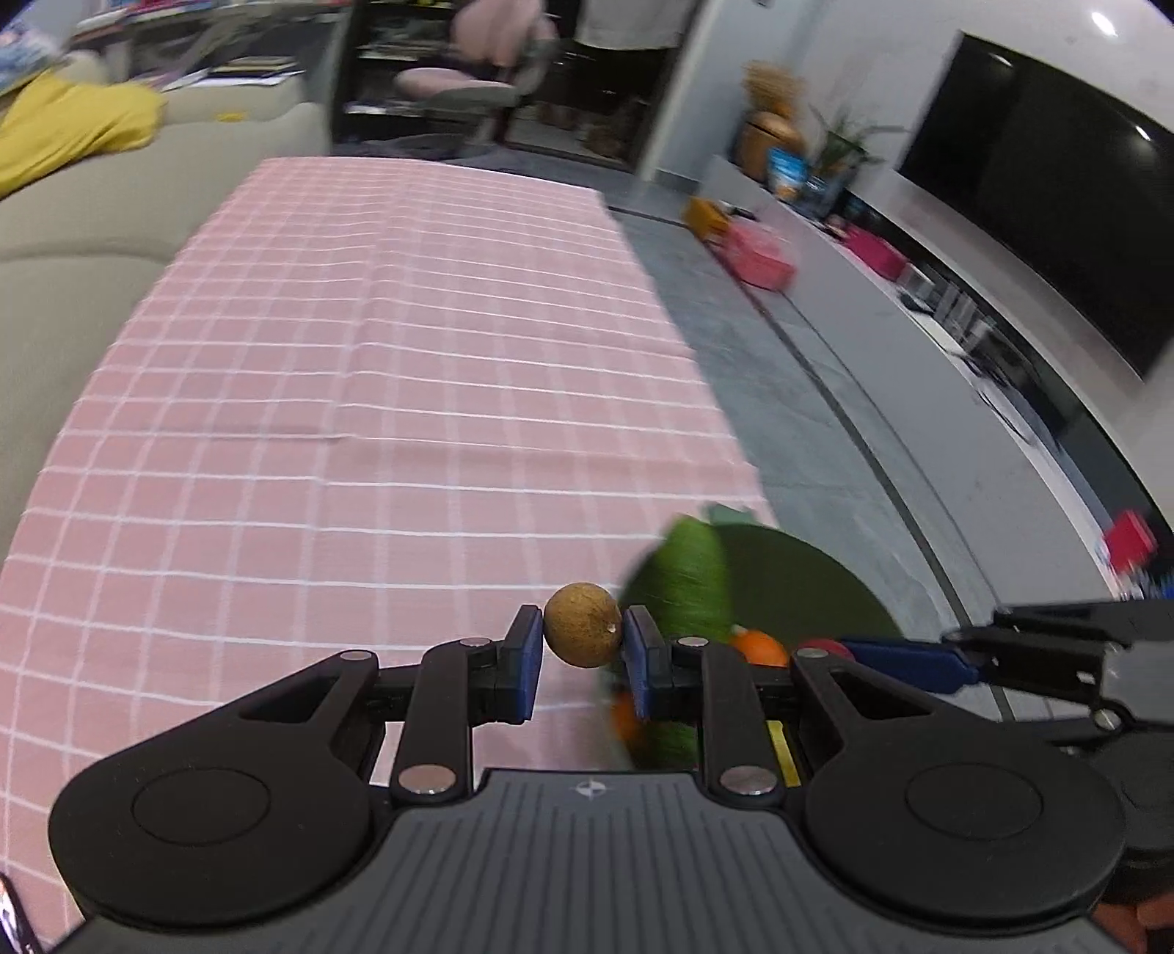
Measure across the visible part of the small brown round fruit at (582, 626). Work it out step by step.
Real size: about 2.5 cm
Opposite edges: (582, 582), (582, 668)
Size in pixels = 668 - 582 = 86 px
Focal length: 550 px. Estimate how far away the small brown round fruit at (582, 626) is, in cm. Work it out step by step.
Distance from the camera = focal length * real size / size in pixels = 550 * 2.5 / 86 = 16.0 cm
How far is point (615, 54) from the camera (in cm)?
256.6
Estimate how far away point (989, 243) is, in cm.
127.2
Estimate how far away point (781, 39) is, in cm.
196.8
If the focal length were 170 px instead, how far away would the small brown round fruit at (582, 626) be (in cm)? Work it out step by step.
Distance from the camera = focal length * real size / size in pixels = 170 * 2.5 / 86 = 4.9 cm
